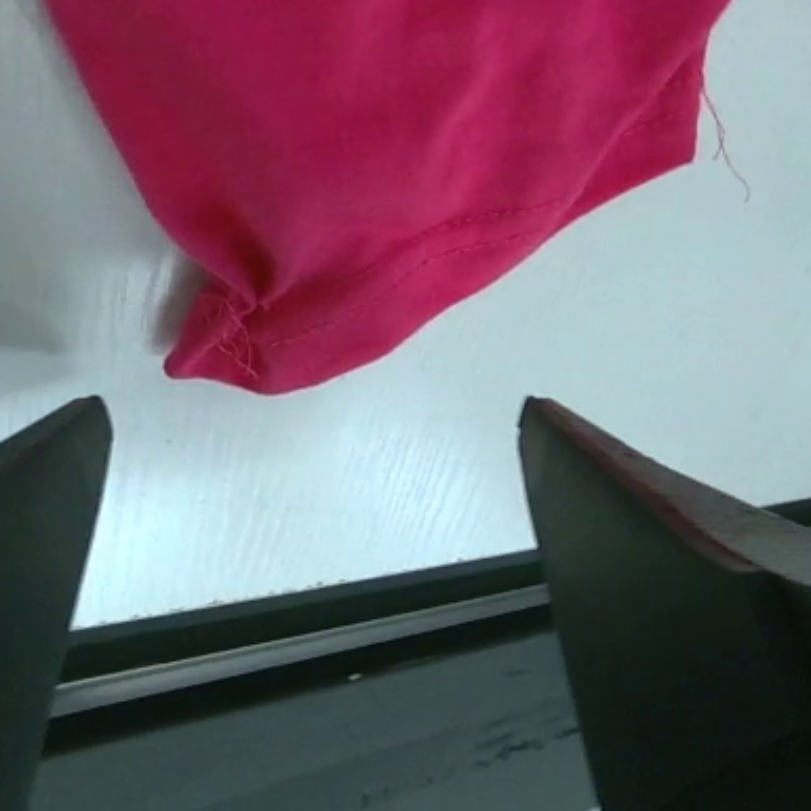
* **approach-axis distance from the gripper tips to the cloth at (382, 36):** 58 millimetres
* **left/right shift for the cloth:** 13 millimetres to the right
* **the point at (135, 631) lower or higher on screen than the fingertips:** lower
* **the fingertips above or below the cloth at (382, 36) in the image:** below
